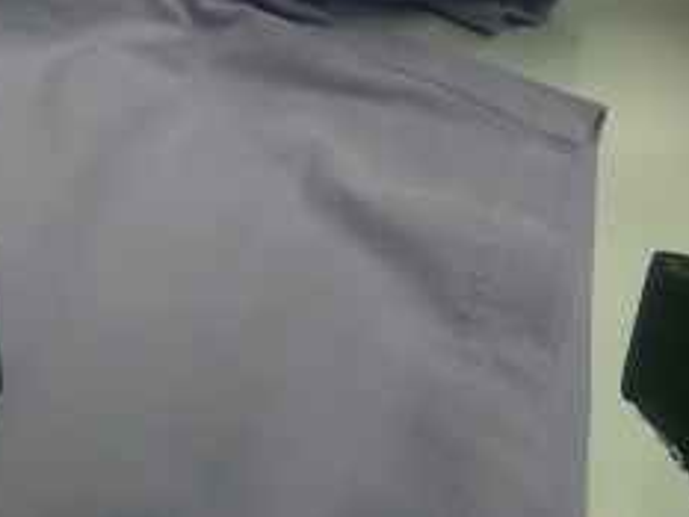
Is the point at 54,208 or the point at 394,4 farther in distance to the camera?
the point at 394,4

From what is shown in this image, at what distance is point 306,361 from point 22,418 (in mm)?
69

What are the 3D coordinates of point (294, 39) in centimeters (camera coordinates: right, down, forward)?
(-2.2, -9.2, 26.8)

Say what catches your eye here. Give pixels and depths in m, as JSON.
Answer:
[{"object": "purple shorts", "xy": [143, 217], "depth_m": 0.183}, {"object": "white table", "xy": [646, 190], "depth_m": 0.243}]

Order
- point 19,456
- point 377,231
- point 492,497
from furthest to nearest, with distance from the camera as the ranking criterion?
point 377,231 → point 492,497 → point 19,456

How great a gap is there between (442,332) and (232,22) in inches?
6.58

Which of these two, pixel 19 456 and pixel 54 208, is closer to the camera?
pixel 19 456

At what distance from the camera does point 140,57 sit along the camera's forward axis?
0.781 ft

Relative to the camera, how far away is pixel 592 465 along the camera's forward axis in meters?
0.164

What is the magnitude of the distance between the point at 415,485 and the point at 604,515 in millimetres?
44

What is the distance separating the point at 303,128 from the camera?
228mm

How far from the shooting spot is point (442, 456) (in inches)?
6.10

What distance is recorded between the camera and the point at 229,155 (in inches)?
8.26

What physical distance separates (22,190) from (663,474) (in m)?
0.187

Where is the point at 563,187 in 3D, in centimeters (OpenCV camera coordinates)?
(7.4, -2.5, 23.5)

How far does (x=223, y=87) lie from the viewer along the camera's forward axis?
236mm

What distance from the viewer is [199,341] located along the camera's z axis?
0.524 feet

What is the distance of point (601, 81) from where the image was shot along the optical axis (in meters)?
0.291
